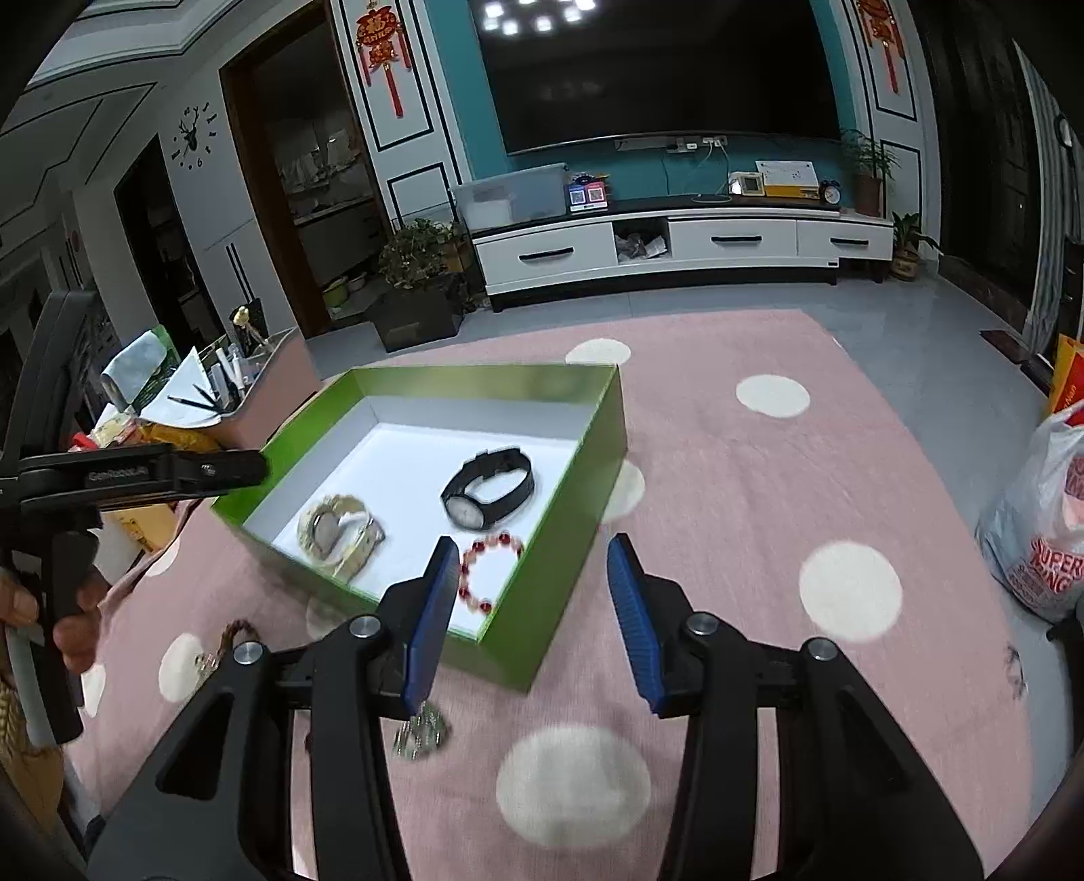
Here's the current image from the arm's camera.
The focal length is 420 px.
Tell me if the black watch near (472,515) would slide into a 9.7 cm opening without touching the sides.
yes

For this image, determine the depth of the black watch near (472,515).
27.7 cm or so.

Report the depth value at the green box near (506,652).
Depth: 16.2 cm.

